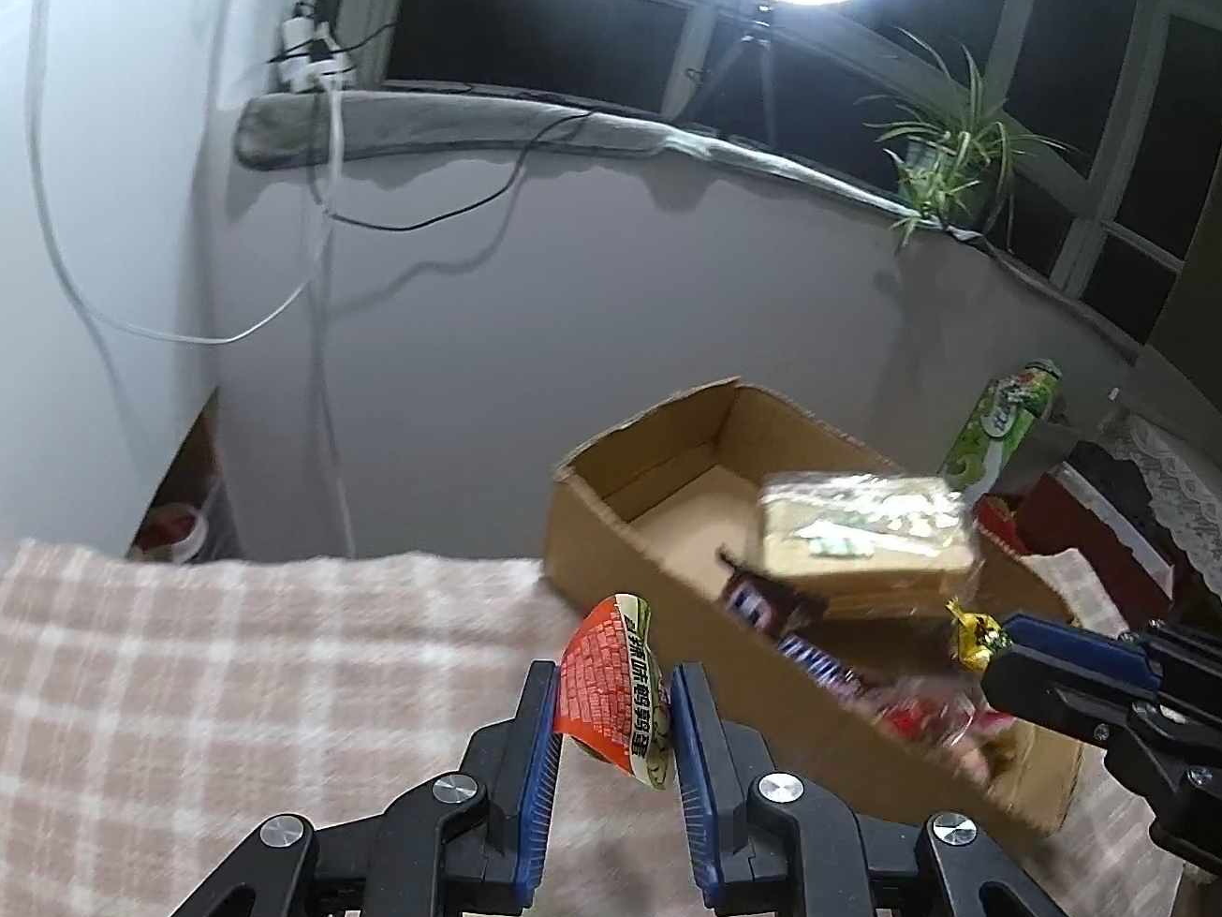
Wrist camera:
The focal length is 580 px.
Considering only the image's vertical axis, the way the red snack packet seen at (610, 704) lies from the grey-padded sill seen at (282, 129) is down.
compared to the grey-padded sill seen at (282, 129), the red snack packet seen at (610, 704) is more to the right in this shot.
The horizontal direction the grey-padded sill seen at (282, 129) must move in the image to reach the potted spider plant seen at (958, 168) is right.
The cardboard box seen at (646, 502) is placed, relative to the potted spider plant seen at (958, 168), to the left in this shot.
